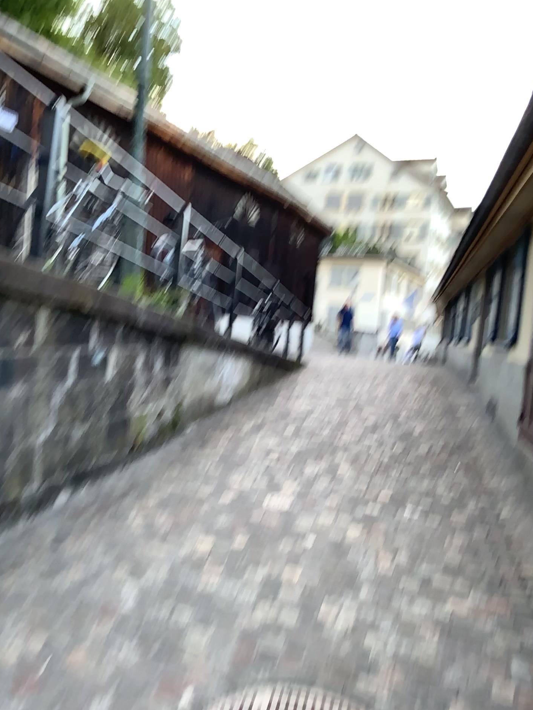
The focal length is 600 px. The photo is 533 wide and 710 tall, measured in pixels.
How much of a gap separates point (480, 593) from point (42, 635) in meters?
1.98

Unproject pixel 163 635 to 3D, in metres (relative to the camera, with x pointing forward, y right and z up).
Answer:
(2.31, -0.39, -1.08)

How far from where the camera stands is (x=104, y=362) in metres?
3.94

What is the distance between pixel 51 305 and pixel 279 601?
1942 millimetres

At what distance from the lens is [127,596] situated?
8.37 ft

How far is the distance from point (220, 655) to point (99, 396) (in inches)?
82.2

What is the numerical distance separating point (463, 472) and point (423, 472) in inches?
14.1

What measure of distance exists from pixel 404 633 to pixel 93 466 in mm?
2274

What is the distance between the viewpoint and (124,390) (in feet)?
14.0

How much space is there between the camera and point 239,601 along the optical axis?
8.52 feet

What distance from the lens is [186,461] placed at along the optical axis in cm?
443

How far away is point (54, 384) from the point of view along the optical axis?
3.39 meters

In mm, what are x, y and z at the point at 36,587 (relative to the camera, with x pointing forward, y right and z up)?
(2562, -976, -991)

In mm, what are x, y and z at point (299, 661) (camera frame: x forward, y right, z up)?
(2237, 122, -1134)

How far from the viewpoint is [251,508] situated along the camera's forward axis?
144 inches

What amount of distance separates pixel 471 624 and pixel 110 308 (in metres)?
2.72

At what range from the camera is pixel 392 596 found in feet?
9.10

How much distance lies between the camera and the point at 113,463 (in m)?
4.18
